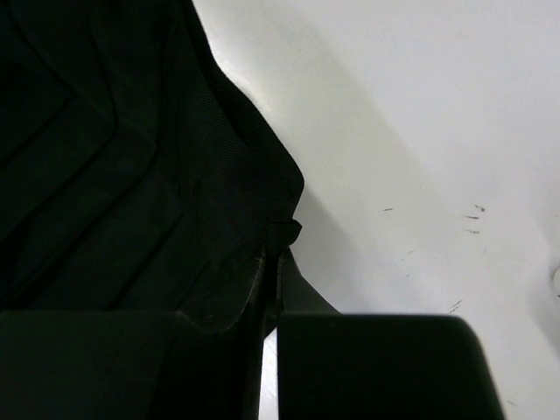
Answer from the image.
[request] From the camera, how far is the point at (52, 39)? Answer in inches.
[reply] 10.0 inches.
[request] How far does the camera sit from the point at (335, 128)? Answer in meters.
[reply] 0.310 meters.
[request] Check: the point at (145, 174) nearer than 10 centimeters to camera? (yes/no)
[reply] No.
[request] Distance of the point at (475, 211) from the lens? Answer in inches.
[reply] 12.7 inches.
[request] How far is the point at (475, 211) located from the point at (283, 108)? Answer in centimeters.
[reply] 20.4 centimeters.
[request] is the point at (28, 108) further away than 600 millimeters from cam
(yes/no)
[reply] No.
